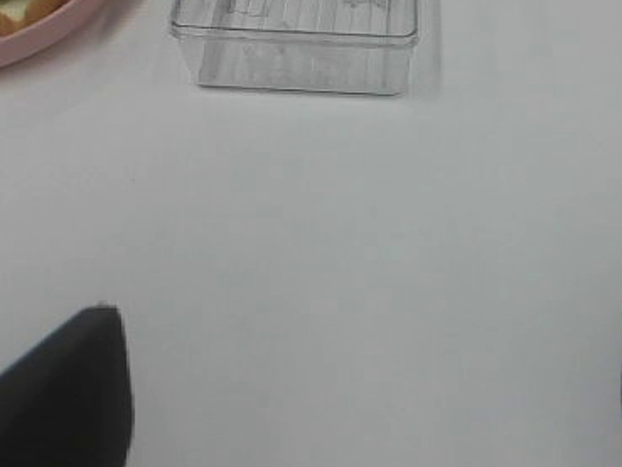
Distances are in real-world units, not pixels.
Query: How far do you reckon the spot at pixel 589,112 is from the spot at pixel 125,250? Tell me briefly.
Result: About 25.7 cm apart.
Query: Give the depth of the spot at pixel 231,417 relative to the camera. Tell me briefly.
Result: 37.1 cm or so.
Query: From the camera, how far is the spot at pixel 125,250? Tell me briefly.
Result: 41.9 cm or so.
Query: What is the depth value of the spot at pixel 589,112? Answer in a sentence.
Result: It's about 45.5 cm away.
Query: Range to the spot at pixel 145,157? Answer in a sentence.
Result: I'd estimate 45.1 cm.
